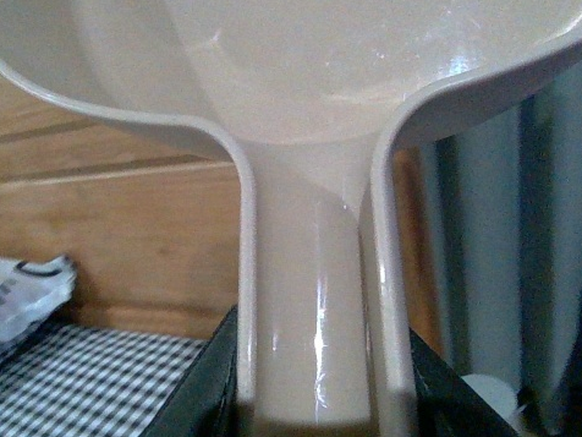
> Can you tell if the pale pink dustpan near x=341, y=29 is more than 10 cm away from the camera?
yes
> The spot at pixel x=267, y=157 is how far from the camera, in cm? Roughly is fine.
11
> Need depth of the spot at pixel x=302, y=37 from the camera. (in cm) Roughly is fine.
18
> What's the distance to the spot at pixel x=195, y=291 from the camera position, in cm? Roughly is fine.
71
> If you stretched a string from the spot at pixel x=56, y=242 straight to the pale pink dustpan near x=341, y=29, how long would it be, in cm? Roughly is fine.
69
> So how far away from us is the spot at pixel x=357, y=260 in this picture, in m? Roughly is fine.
0.10
